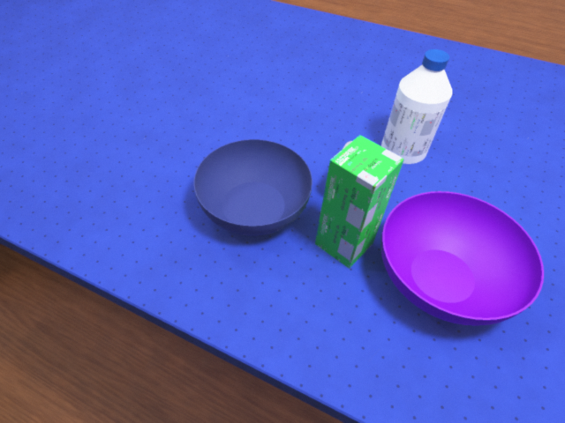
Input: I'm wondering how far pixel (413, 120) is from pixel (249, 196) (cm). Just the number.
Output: 25
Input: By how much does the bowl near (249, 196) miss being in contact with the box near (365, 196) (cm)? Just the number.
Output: 3
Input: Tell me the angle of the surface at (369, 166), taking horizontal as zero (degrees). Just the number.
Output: 0
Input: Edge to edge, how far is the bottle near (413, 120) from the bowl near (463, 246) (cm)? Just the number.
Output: 11
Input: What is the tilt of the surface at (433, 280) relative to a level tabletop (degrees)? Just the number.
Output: 0
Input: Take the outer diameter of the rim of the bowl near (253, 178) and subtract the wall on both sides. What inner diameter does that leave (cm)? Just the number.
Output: 15
